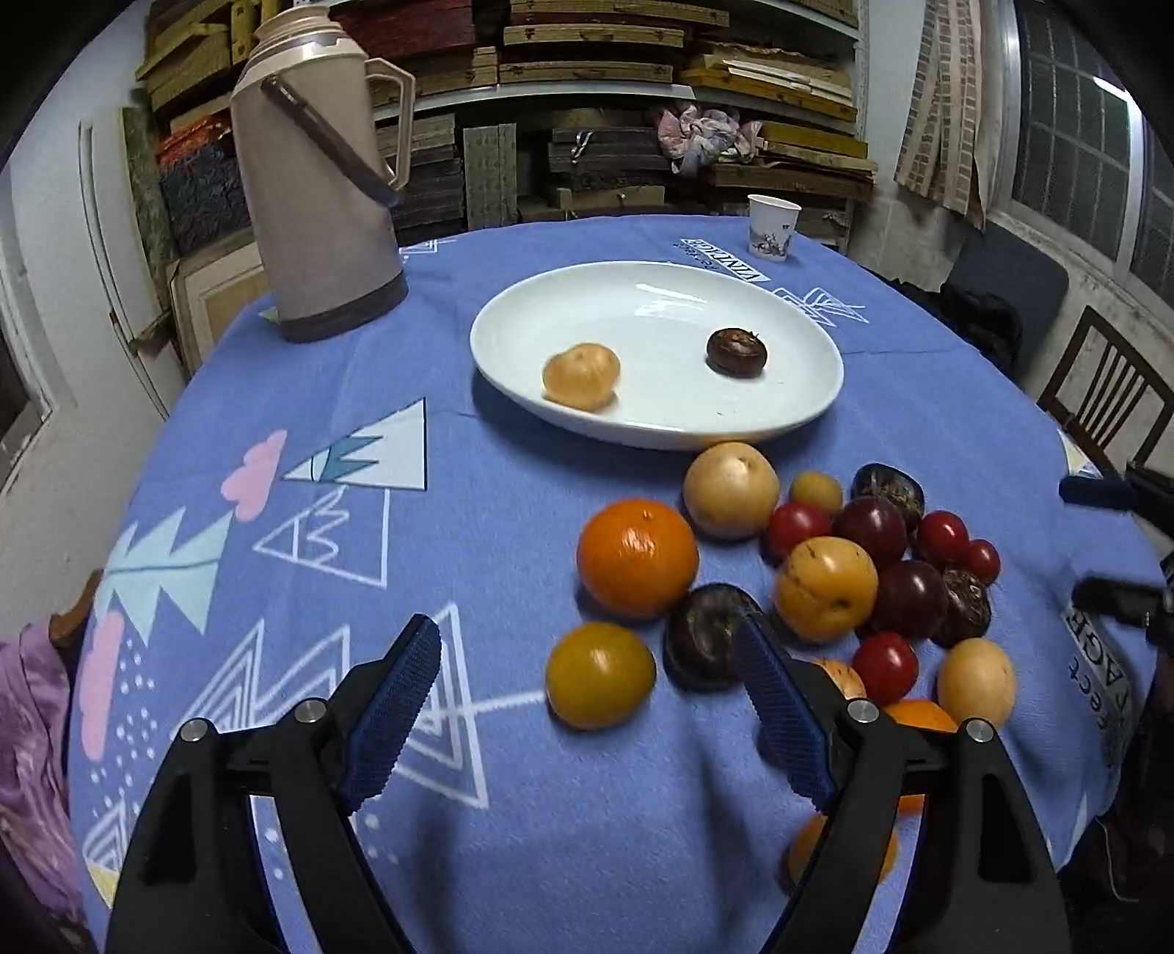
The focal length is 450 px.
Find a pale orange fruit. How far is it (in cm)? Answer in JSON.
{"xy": [582, 376], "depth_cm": 24.4}
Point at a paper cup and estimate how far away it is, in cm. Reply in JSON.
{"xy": [773, 226], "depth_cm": 47.0}
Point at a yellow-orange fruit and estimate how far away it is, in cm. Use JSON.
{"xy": [600, 676], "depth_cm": 13.8}
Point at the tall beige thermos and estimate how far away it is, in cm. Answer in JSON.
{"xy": [316, 184], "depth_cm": 27.8}
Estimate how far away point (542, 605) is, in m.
0.189
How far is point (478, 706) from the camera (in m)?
0.158
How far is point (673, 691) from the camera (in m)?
0.161
